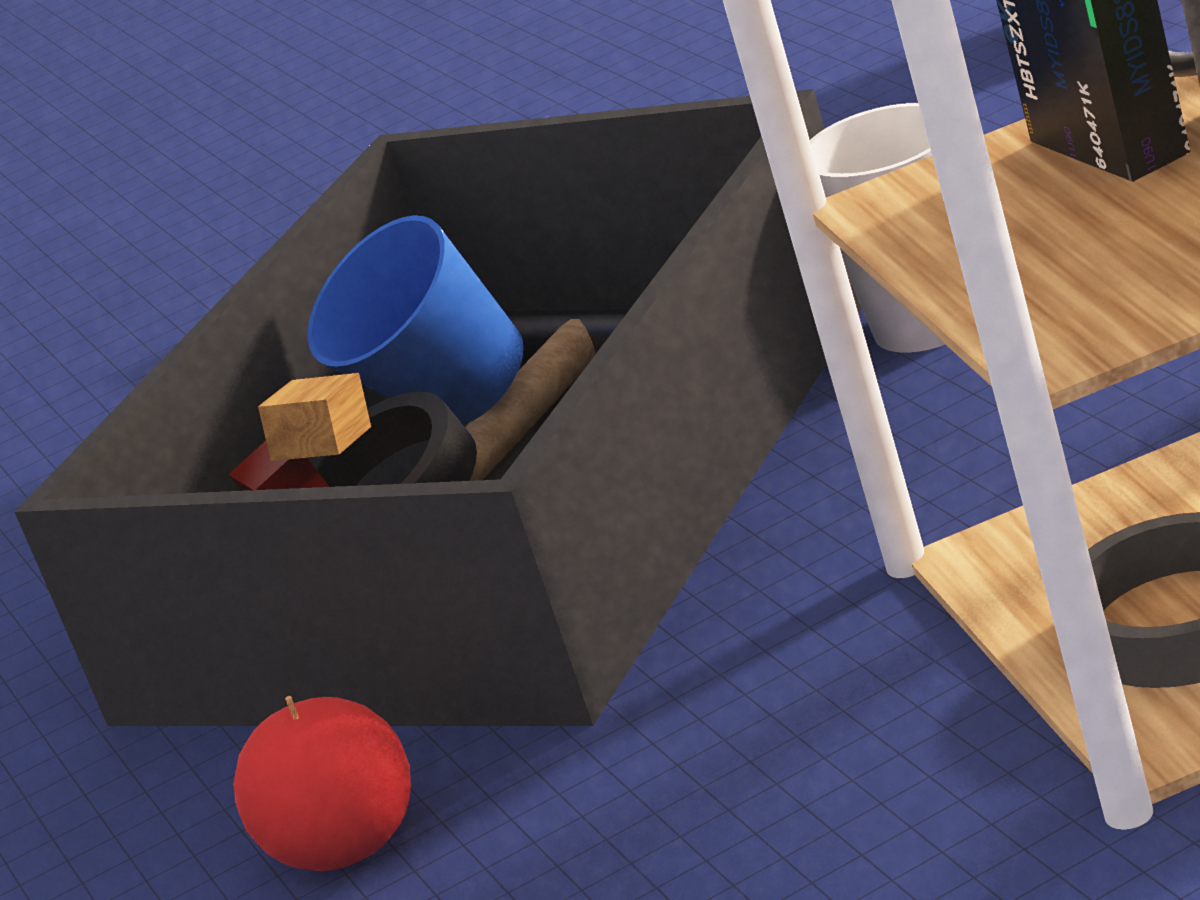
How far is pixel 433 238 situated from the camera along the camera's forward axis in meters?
1.553

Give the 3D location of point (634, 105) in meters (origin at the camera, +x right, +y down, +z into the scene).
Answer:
(0.022, -0.218, 1.955)

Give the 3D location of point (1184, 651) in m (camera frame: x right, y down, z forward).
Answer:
(0.230, 0.079, 1.213)

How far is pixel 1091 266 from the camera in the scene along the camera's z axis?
1166mm

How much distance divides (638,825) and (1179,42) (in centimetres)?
73.6

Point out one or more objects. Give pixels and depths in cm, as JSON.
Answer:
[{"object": "block", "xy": [314, 417], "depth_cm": 142.6}]

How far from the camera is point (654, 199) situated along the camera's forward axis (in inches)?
64.13

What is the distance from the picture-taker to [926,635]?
1.318 metres

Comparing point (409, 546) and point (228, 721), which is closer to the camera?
point (409, 546)

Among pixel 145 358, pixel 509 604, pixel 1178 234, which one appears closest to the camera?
pixel 1178 234

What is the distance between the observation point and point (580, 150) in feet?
5.349

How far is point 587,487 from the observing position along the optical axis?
1336 mm

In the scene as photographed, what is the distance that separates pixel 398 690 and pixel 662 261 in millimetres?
371

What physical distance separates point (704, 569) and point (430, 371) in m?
0.192

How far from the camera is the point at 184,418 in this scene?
150.2 centimetres

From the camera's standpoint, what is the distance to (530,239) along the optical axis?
1675mm

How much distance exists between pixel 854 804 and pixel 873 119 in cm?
45.4

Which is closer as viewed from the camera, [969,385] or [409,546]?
[409,546]
